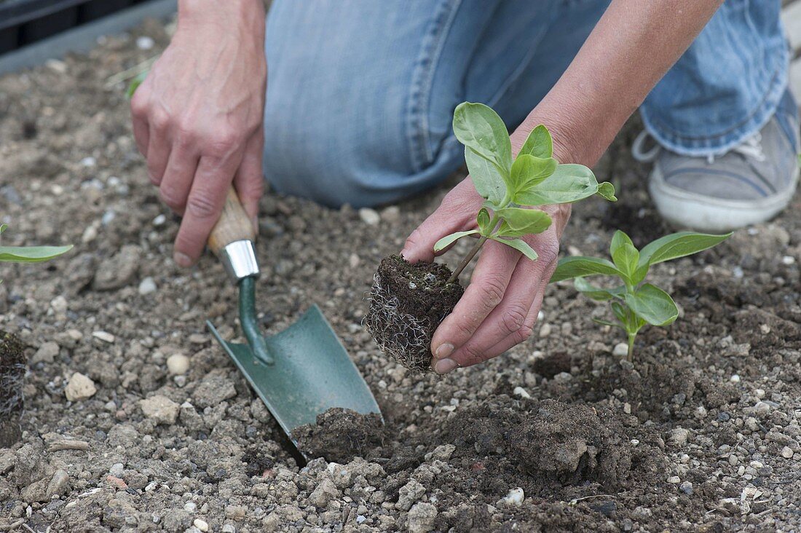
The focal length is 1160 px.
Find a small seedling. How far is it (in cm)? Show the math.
Pixel: (632, 278)
Opposite edges: (552, 281), (730, 235)
Apparent size = sqrt((730 - 552)^2 + (281 - 235)^2) = 184 px
Actual size ≈ 14.0 cm
Distance from the camera = focal length * actual size / apparent size = 1160 * 14.0 / 184 = 88.3 cm
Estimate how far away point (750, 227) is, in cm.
114.1
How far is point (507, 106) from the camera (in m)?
1.280
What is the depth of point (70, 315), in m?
1.044
